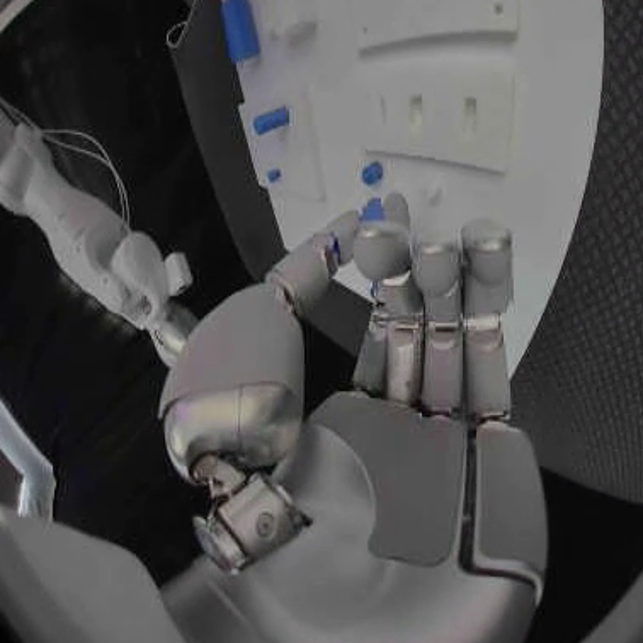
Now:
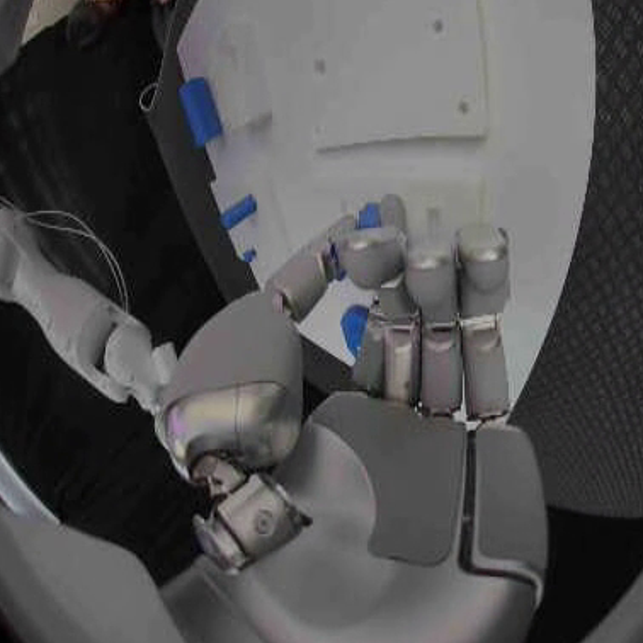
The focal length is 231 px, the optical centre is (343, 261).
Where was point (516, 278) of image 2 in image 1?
[543, 173]
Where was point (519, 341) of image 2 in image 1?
[545, 246]
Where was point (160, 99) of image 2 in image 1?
[188, 34]
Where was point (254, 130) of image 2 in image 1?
[295, 40]
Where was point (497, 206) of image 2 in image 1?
[526, 100]
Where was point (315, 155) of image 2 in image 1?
[358, 58]
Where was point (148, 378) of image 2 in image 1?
[156, 290]
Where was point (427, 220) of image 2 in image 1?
[465, 108]
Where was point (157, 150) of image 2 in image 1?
[179, 89]
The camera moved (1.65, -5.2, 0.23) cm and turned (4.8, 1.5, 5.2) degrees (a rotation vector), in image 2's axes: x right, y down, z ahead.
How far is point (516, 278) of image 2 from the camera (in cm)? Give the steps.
Match in image 1: (543, 173)
Lens distortion: too large to triangulate
Depth ≈ 10.8 cm
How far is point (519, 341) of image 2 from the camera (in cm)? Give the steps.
Match in image 1: (545, 246)
Lens distortion: too large to triangulate
Depth ≈ 12.1 cm
